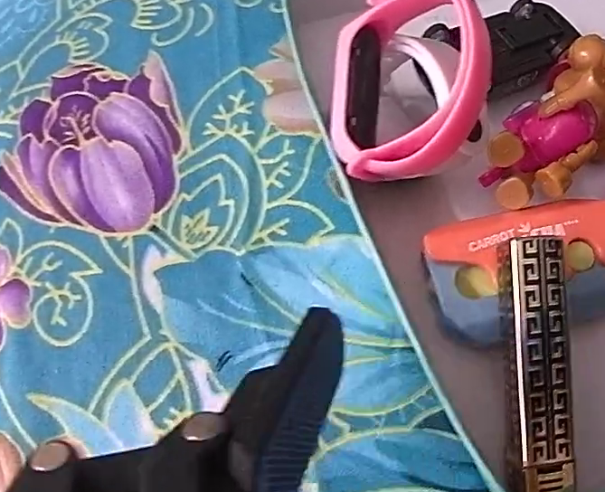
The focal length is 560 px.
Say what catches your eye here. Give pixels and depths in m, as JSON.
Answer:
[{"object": "patterned lighter", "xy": [540, 368], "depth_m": 0.137}]

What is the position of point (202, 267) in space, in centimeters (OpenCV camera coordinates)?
(-3.6, 0.8, 19.7)

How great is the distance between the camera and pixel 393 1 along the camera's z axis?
6.33 inches

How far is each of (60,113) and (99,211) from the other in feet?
0.193

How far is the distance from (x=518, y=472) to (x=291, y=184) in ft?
0.419

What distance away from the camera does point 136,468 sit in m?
0.087

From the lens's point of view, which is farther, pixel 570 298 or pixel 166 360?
pixel 166 360

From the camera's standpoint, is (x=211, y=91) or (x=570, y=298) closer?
(x=570, y=298)

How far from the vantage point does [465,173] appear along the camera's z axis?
0.657ft

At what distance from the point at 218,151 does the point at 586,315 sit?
150 mm

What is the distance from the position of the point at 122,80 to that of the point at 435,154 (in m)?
0.157

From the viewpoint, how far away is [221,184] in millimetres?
213

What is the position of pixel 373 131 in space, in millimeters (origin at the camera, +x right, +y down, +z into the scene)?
(22, -36, 172)

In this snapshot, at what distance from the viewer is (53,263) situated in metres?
0.202

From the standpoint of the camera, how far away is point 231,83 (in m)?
0.233

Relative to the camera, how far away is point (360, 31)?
0.550 ft

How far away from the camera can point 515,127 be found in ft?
0.590

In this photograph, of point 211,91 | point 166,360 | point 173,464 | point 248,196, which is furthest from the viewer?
point 211,91
